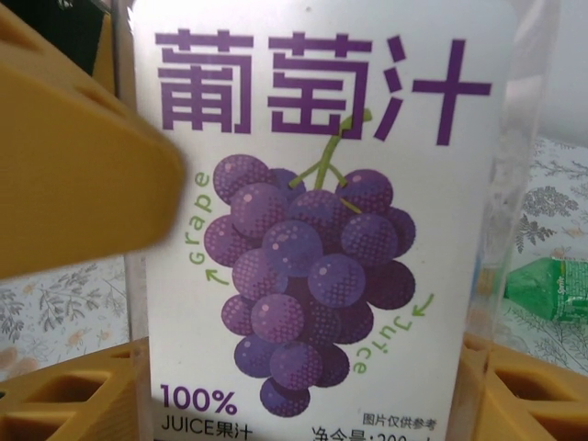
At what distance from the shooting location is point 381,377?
0.060 meters

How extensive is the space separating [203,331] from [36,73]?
0.139ft

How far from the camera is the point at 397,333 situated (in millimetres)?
58

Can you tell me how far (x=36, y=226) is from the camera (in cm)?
4.4

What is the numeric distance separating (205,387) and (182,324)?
0.038 feet

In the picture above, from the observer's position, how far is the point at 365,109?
0.171 ft

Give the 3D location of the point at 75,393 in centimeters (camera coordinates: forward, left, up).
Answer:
(6.7, 4.1, -3.2)

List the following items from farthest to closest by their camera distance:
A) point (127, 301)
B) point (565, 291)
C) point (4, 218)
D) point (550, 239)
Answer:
point (127, 301), point (550, 239), point (565, 291), point (4, 218)

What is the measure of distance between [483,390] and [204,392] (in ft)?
0.160

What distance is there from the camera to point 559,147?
1.664ft

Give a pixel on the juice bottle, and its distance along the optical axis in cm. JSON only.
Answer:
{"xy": [322, 230], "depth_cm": 5.6}

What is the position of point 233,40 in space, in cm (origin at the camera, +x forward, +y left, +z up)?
(5.0, 0.9, 2.5)

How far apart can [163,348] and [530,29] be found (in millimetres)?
618

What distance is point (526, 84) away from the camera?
20.64 inches

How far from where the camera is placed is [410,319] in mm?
58

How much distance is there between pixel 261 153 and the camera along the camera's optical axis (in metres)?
0.054

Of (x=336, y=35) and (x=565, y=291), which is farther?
(x=565, y=291)

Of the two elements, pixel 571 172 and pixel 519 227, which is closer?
pixel 519 227
